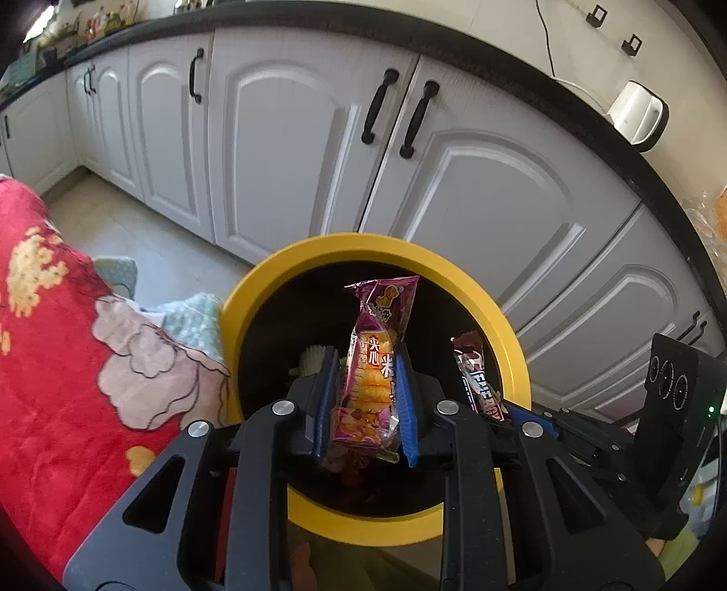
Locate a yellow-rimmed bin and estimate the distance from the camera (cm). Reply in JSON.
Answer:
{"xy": [373, 246], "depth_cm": 27.8}

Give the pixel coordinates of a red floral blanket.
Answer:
(55,364)

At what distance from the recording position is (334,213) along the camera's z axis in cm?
51.4

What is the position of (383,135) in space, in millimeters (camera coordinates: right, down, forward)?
(30, -231, 375)

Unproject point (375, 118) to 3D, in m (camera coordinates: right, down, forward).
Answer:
(0.018, -0.243, 0.345)

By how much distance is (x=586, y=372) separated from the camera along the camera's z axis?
1.703 feet

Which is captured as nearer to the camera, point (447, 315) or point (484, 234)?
point (447, 315)

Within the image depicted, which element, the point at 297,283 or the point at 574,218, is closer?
the point at 297,283

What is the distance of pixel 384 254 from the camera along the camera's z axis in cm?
28.0

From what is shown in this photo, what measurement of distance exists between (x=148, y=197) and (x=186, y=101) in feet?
1.583

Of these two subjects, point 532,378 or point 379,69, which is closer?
point 379,69

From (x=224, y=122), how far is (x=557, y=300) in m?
0.742

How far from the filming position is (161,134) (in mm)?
510

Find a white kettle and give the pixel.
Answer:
[636,114]

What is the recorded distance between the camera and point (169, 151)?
21.41 inches

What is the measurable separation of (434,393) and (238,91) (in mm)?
561

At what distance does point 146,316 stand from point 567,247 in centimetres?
52.9

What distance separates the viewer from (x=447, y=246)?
1.533ft

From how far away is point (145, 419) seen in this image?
0.088 meters

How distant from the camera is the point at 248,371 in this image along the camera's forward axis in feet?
0.668
